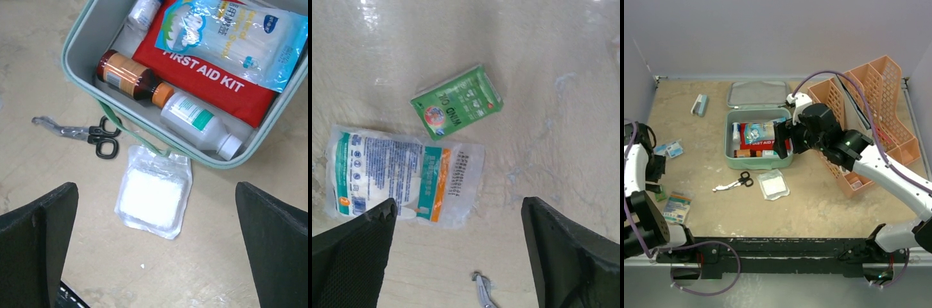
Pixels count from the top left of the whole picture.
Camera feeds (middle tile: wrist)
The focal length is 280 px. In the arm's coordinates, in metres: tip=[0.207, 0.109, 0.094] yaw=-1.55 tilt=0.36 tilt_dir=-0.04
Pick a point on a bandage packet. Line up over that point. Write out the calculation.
Bandage packet: pixel (395, 176)
Spot straight below the gripper: (466, 139)
Error right in the image ~ -0.060 m
Error up in the image ~ -0.031 m
Image right, in the arm's axes = (cos(yaw), sin(yaw)) = (cos(-1.55), sin(-1.55)) = (0.021, -1.000)
Image up, in the arm's axes = (-sin(yaw), cos(yaw)) = (1.000, 0.021)
Move = error right * image right + error up * image up = -0.060 * (0.021, -1.000) + (-0.031) * (1.000, 0.021) = (-0.032, 0.059) m
New position = tip + move = (0.207, 0.109) + (-0.032, 0.059) = (0.175, 0.168) m
Distance to move = sqrt((-0.032)**2 + 0.059**2) = 0.067 m
Already lined up (within 0.02 m)? 0.067 >= 0.02, so no
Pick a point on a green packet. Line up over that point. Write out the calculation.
Green packet: pixel (457, 101)
Spot straight below the gripper: (466, 139)
Error right in the image ~ -0.005 m
Error up in the image ~ 0.037 m
Image right, in the arm's axes = (cos(yaw), sin(yaw)) = (cos(-1.55), sin(-1.55)) = (0.021, -1.000)
Image up, in the arm's axes = (-sin(yaw), cos(yaw)) = (1.000, 0.021)
Move = error right * image right + error up * image up = -0.005 * (0.021, -1.000) + 0.037 * (1.000, 0.021) = (0.037, 0.006) m
New position = tip + move = (0.207, 0.109) + (0.037, 0.006) = (0.244, 0.115) m
Distance to move = sqrt(0.037**2 + 0.006**2) = 0.037 m
Already lined up (within 0.02 m)? 0.037 >= 0.02, so no
